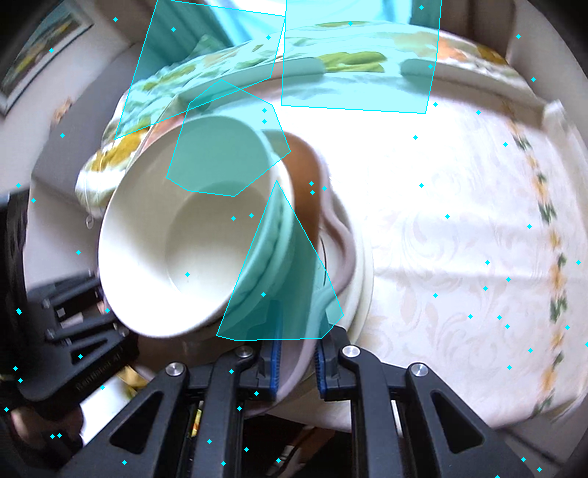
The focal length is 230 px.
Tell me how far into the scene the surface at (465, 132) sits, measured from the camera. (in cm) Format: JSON {"result_cm": 16.5}
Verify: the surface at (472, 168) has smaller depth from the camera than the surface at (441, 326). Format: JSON {"result": false}
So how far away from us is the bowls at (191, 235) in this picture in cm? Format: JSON {"result_cm": 13.4}
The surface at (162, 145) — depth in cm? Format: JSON {"result_cm": 10.9}
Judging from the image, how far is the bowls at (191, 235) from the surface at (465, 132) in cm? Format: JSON {"result_cm": 27.8}
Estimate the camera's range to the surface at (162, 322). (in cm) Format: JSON {"result_cm": 9.1}
